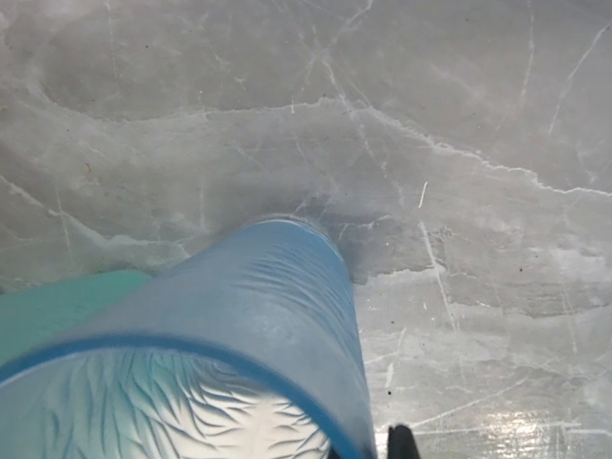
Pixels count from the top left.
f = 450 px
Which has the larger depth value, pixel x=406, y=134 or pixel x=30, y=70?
pixel x=30, y=70
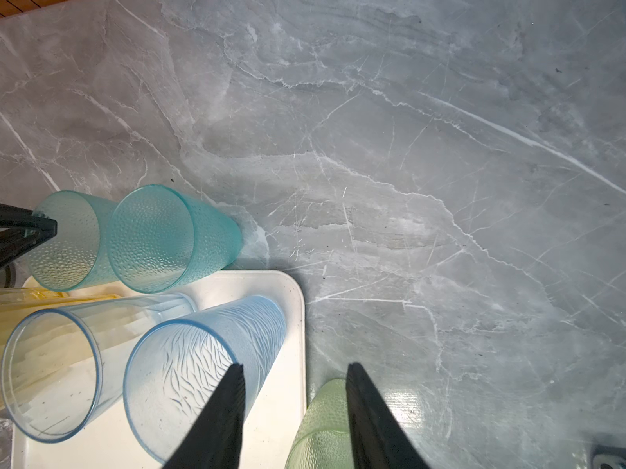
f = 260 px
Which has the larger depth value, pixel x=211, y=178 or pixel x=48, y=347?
pixel x=211, y=178
